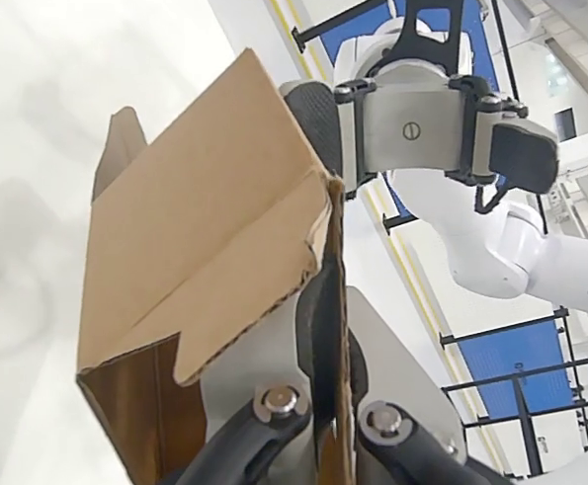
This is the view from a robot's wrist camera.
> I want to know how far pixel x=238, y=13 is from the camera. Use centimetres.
Roughly 245.8 cm from the viewpoint.
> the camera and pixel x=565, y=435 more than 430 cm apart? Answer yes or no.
no
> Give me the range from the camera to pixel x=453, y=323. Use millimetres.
About 3780 mm from the camera.
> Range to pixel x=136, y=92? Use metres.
About 0.450 m.
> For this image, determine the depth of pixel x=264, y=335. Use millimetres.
Close to 104 mm.
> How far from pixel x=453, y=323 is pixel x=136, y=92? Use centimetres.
Approximately 372.0 cm.
